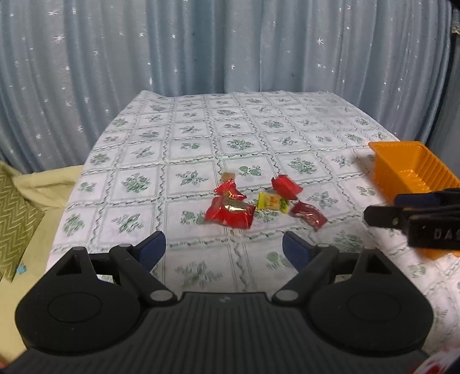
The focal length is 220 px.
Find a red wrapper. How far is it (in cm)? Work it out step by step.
Location: (229, 212)
Opposite edges: (209, 207), (253, 217)
Apparent size = √((253 - 209)² + (217 - 207)²) = 45 px
Real size ≈ 6.0 cm
Distance = focal length × real size / apparent size = 220 × 6.0 / 45 = 29.3 cm
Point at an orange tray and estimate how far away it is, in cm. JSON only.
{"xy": [406, 167], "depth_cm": 37.0}
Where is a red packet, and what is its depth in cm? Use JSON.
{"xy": [307, 212], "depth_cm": 29.0}
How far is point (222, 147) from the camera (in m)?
0.43
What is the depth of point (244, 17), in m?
0.55
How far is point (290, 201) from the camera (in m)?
0.32
